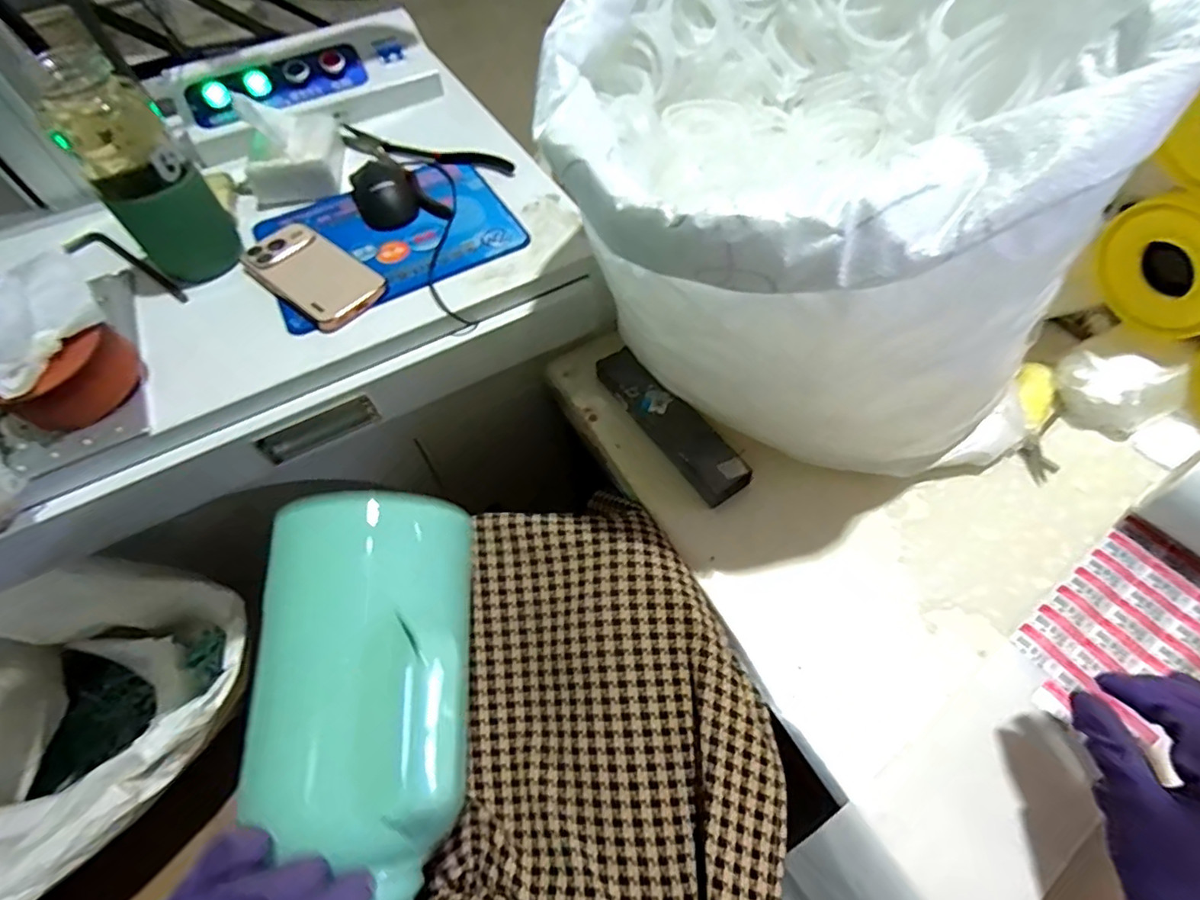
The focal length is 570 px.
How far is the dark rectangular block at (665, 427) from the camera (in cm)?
58.3
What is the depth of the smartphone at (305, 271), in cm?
57.3
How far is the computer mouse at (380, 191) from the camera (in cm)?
64.2
